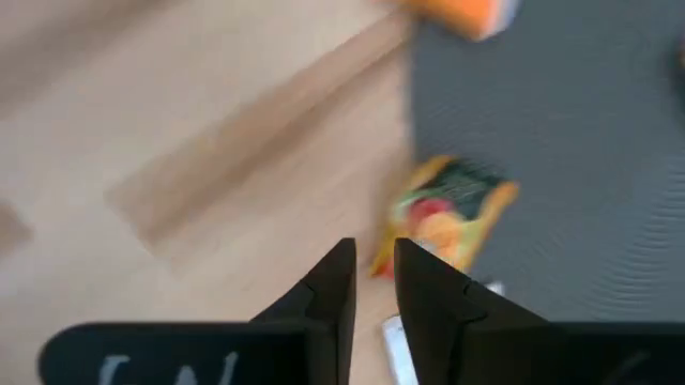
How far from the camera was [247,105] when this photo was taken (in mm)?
145

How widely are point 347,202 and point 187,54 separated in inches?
3.62

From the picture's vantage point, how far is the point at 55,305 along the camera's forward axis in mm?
144

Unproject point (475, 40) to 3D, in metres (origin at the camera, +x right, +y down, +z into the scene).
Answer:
(0.061, -0.073, 0.161)

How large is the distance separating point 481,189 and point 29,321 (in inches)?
8.29

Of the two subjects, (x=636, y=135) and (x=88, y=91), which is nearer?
(x=88, y=91)

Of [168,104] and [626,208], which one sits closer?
[168,104]

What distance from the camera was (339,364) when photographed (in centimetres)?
6.5

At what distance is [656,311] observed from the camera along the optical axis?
24.4 centimetres

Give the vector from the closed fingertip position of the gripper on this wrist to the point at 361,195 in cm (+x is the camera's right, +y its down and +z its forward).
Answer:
(-0.2, -1.9, 5.8)

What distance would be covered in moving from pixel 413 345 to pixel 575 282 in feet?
0.605

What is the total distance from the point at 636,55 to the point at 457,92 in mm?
111

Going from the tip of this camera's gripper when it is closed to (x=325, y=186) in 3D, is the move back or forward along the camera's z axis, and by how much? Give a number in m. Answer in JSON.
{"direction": "forward", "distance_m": 0.053}

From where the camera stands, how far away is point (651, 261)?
230 millimetres

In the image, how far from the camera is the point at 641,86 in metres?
0.194

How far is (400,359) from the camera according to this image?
189mm

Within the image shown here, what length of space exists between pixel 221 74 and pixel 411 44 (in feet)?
0.275

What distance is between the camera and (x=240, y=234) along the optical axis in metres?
0.157

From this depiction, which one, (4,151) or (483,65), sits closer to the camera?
(4,151)

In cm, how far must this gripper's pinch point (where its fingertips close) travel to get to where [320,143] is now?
6.7

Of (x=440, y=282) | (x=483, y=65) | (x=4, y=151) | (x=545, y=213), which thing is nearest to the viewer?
(x=440, y=282)

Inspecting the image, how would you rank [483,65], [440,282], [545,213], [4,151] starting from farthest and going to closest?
[545,213]
[483,65]
[4,151]
[440,282]

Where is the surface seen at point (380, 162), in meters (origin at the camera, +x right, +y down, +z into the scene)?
(0.017, -0.016, 0.166)

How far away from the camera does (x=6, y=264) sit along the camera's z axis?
0.446 feet

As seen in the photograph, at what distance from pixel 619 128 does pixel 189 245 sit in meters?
0.238

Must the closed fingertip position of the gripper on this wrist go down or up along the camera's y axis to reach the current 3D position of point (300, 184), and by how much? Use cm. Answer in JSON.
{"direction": "up", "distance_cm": 2.4}

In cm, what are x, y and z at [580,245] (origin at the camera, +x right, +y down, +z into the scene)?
(14.4, 3.1, 21.0)
